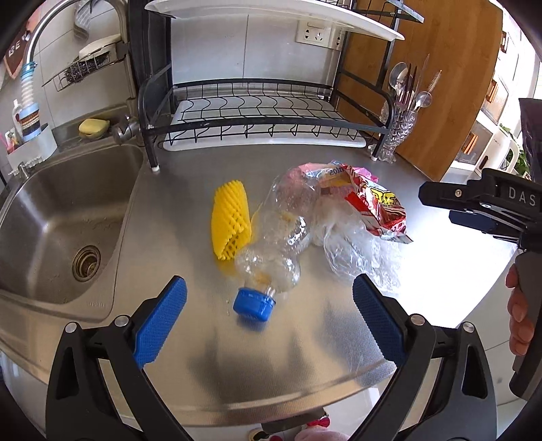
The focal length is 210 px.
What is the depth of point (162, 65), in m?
0.27
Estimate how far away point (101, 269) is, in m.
0.39
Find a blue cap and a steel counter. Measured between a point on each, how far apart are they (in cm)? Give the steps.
Blue cap: at (253, 304), depth ≈ 14.3 cm
Steel counter: at (278, 360), depth ≈ 15.0 cm
Difference in the image plane ≈ 6.2 cm
Depth difference = 15.0 − 14.3 = 0.7 cm
Total distance = √(difference in the image plane² + depth difference²) = √(6.2² + 0.7²) = 6.2 cm
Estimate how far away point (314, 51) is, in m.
0.39
